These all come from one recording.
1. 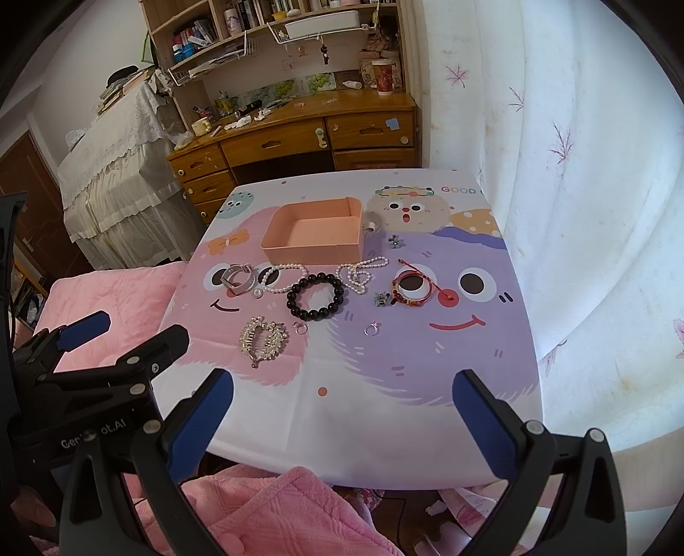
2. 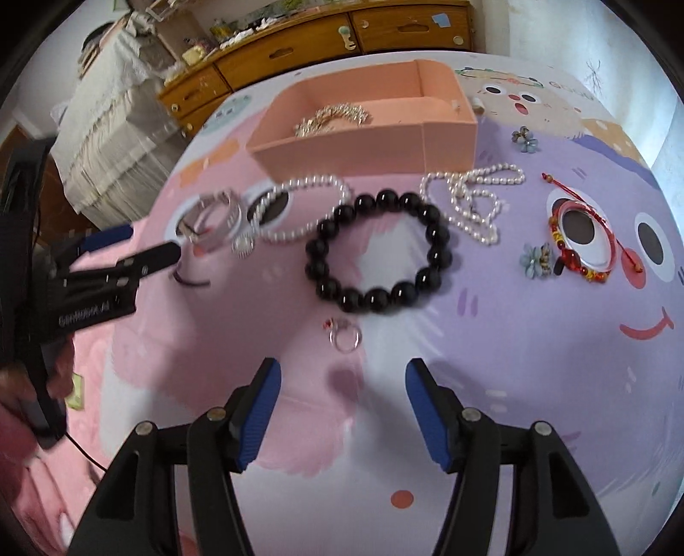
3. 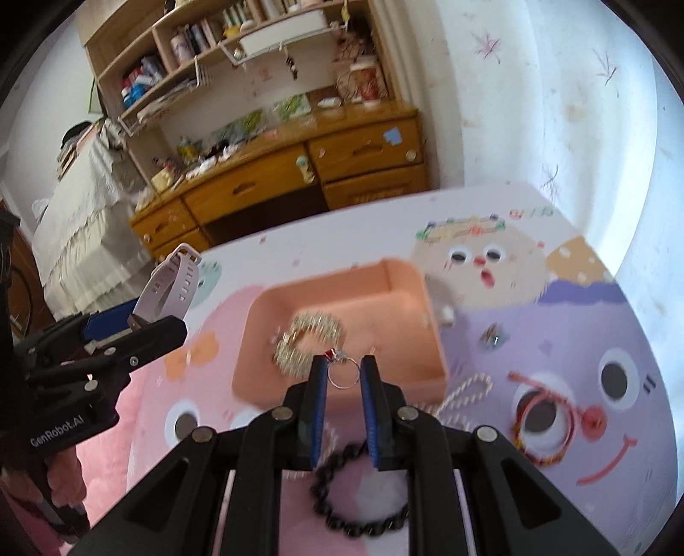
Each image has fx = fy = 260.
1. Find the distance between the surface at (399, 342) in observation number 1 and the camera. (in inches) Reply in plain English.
Along the camera's viewing axis, the surface at (399, 342) in observation number 1 is 13.7 in out.
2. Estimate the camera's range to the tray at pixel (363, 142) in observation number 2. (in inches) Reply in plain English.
The camera's distance to the tray at pixel (363, 142) in observation number 2 comes out to 6.1 in.
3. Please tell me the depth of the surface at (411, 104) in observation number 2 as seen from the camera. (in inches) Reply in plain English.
The camera is separated from the surface at (411, 104) in observation number 2 by 8.2 in.
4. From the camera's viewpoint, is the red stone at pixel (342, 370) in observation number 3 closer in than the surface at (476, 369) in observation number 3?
no
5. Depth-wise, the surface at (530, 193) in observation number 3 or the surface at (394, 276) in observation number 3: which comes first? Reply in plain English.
Measured from the camera, the closer of the surface at (530, 193) in observation number 3 and the surface at (394, 276) in observation number 3 is the surface at (394, 276) in observation number 3.
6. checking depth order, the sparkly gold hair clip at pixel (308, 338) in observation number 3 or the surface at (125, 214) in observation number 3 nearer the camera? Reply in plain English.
For the sparkly gold hair clip at pixel (308, 338) in observation number 3 versus the surface at (125, 214) in observation number 3, closer to the camera is the sparkly gold hair clip at pixel (308, 338) in observation number 3.
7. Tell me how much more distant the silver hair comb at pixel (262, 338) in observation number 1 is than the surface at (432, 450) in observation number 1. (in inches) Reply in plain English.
Relative to the camera, the silver hair comb at pixel (262, 338) in observation number 1 is deeper than the surface at (432, 450) in observation number 1 by 5.0 in.
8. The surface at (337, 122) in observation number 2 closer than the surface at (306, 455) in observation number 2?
no
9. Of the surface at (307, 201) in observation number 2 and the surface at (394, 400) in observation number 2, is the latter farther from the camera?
no
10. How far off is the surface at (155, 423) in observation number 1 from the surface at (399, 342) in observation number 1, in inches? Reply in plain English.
The surface at (399, 342) in observation number 1 and the surface at (155, 423) in observation number 1 are 12.5 in apart.
